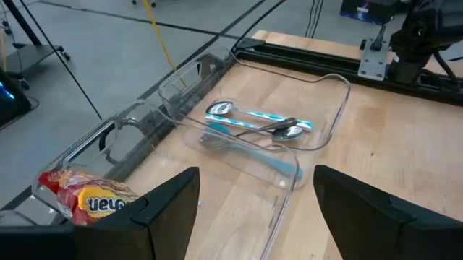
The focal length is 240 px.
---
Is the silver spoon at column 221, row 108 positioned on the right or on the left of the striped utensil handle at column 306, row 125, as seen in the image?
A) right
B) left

B) left

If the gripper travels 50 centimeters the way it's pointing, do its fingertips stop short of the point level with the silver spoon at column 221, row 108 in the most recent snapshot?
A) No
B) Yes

A) No

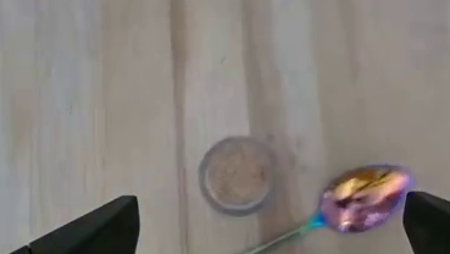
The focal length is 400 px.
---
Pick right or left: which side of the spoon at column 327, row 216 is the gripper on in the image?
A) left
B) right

A) left

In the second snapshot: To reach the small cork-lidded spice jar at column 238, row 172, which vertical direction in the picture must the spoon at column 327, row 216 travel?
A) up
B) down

A) up

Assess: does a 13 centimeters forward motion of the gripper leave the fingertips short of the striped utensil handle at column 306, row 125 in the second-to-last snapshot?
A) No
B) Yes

B) Yes

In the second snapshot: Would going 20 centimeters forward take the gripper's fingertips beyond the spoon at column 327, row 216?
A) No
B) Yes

B) Yes

